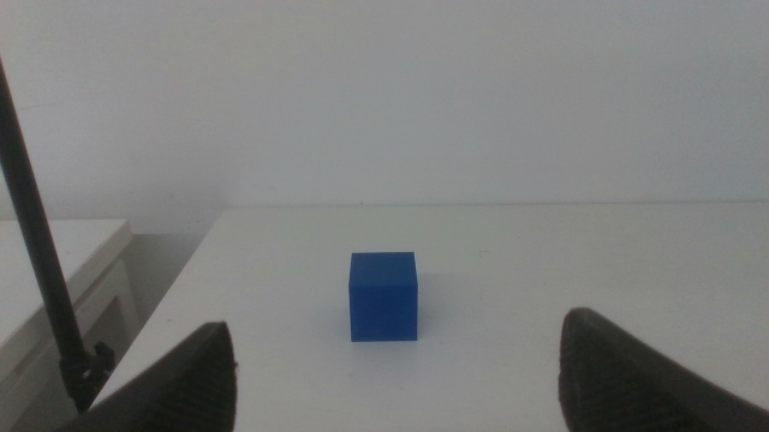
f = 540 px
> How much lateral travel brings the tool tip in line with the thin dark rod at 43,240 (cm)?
27.0 left
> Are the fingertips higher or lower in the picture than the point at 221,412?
Higher.
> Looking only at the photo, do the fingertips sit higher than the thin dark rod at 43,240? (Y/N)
N.
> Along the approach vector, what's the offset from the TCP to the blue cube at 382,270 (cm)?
27.5
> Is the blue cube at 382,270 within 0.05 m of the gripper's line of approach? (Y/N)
N.
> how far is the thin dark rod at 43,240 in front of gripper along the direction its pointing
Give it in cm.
29.3
